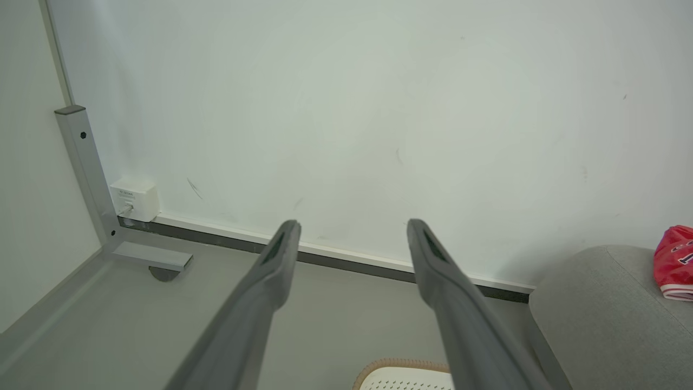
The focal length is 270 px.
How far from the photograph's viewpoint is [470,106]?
0.523 meters

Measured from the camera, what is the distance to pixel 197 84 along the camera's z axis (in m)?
0.525

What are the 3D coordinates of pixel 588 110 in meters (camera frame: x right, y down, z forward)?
(0.492, -0.196, 0.511)

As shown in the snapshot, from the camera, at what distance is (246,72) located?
51.0cm

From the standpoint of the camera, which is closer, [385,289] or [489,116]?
[489,116]

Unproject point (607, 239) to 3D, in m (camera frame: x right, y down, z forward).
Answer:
(0.695, 0.088, 0.671)

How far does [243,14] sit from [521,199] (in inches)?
27.95

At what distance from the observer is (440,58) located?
1.581ft

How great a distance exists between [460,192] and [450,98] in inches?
8.66

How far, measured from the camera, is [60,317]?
0.498 m

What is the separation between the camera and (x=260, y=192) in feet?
2.135

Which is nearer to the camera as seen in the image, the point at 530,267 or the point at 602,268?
the point at 602,268

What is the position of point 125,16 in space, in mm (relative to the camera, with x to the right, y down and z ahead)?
(-415, -359, 467)

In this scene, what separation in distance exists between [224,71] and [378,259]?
0.576 meters

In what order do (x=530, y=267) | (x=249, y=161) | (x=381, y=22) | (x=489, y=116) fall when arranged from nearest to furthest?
(x=381, y=22)
(x=489, y=116)
(x=249, y=161)
(x=530, y=267)

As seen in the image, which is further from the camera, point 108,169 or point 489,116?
point 108,169

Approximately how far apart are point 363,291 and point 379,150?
1.261 feet

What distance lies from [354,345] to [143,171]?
0.655 metres

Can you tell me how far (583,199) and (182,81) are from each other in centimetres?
93.9

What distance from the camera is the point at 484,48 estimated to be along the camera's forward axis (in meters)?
0.470

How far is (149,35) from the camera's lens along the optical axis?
483 mm

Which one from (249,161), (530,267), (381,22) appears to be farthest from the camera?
(530,267)

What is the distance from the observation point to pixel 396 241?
713 mm
